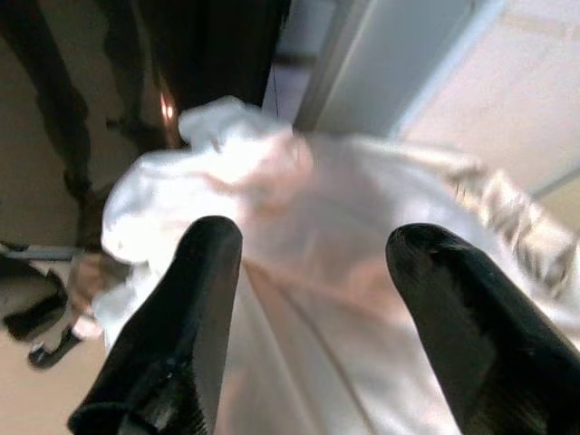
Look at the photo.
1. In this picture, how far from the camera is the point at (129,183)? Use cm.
around 22 cm
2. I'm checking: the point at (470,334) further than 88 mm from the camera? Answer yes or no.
no
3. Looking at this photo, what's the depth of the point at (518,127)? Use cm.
around 31 cm
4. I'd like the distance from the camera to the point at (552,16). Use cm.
around 22 cm
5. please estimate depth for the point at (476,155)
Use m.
around 0.35 m
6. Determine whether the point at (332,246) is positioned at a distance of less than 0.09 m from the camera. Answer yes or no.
no
